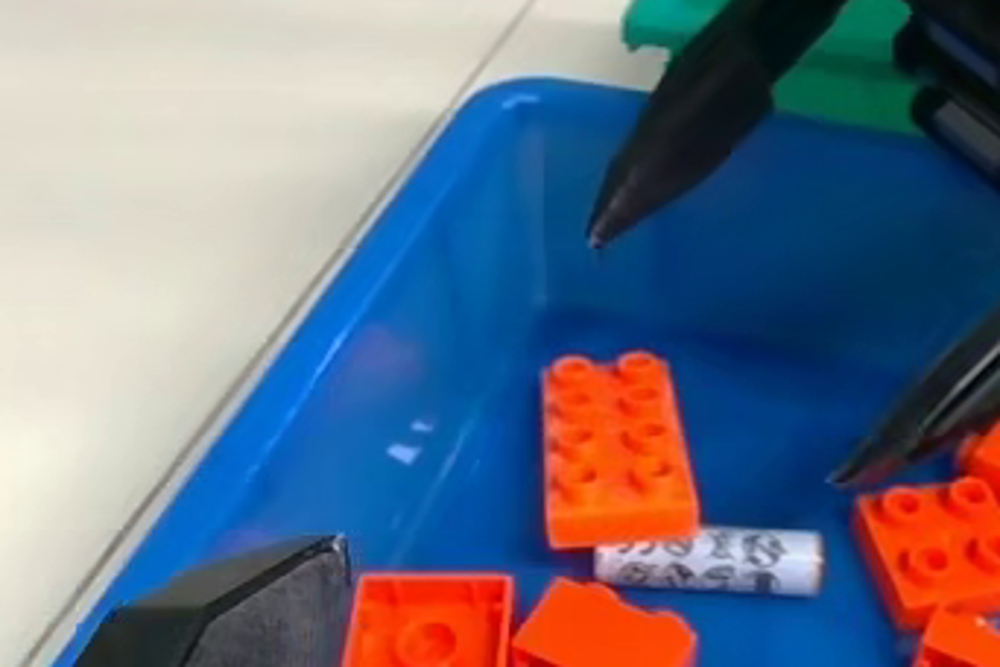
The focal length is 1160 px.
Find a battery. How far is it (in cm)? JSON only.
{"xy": [726, 557], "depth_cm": 24.0}
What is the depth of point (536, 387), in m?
0.290
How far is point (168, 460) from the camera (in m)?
0.279
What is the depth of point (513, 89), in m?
0.280
